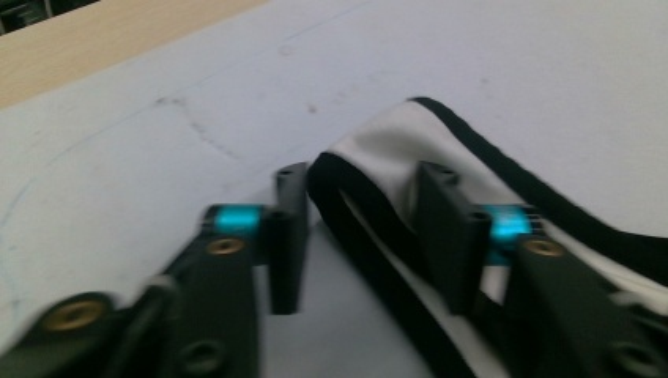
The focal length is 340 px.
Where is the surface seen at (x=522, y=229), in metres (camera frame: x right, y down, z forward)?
(0.042, 0.009, 0.075)

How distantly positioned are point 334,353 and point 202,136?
8.9 centimetres

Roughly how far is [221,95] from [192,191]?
0.043 metres

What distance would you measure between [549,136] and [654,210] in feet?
0.133

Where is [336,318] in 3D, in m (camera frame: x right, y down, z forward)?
(0.001, 0.037, 0.098)

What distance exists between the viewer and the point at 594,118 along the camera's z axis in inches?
5.19

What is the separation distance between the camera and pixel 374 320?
9.8cm

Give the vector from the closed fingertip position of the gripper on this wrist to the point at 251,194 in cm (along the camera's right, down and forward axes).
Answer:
(-3.8, -0.6, 0.3)

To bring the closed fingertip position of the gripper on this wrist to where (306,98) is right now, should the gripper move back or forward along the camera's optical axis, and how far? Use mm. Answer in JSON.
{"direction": "forward", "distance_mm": 22}

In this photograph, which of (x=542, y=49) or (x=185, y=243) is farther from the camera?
(x=542, y=49)

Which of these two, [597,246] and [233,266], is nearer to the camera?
[233,266]

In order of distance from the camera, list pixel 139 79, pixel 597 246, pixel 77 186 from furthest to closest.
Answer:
pixel 139 79, pixel 77 186, pixel 597 246

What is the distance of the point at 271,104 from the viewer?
0.441 ft

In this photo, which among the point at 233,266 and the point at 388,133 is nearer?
the point at 233,266

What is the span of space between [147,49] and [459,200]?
147 mm

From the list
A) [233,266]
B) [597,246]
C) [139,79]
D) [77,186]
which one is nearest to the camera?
[233,266]

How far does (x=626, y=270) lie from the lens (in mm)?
89

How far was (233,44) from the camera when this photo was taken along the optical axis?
15.0 centimetres

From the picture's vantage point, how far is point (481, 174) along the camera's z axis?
0.101 m

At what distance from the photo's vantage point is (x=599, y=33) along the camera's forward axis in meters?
0.155

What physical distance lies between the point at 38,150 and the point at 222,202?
0.246ft

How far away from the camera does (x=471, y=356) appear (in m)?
0.094

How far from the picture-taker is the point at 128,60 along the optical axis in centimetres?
14.6

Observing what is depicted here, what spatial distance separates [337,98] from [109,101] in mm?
91

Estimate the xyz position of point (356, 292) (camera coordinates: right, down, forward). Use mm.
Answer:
(7, 31, 102)

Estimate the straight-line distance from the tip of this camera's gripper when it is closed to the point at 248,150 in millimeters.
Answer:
48

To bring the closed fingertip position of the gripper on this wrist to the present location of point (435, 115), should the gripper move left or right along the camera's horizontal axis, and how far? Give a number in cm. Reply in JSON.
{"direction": "right", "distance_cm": 2.6}
